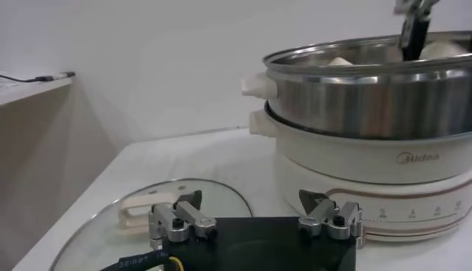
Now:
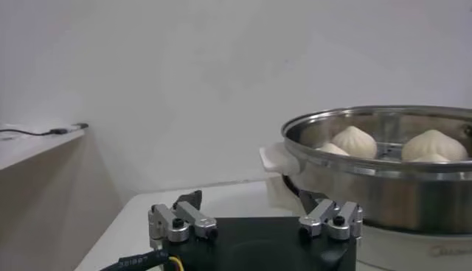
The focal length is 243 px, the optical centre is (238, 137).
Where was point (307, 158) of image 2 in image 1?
[286, 79]
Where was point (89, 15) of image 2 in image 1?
out of view
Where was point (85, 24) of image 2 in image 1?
out of view
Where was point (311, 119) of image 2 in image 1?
[296, 54]
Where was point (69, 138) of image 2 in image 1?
[56, 86]
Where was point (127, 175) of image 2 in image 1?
[120, 125]
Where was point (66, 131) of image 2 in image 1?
[52, 78]
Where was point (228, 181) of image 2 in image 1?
[220, 129]
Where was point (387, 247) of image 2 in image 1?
[362, 158]
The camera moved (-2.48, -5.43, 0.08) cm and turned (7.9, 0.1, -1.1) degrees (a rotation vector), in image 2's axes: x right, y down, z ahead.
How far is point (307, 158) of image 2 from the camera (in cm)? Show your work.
Same point in image 1: (286, 79)
Lens distortion: small
With the camera's turn undone = (286, 79) rotated by (-7.9, -0.1, 1.1) degrees = (285, 114)
Disparity in y = 114 - 158 = -44 px
Pixels from centre = 114 - 137 = -23 px
Depth = (focal length * move down - pixels from centre * move ahead) / disparity = (243 * (-5.43) - (-23) * 0.08) / (-44) = (-1319.49 - (-1.84)) / (-44) = -1317.65 / (-44) = 29.9 cm
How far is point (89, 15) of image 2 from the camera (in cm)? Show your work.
Same point in image 1: out of view, so can't triangulate
Depth by eye ~ 56.6 cm
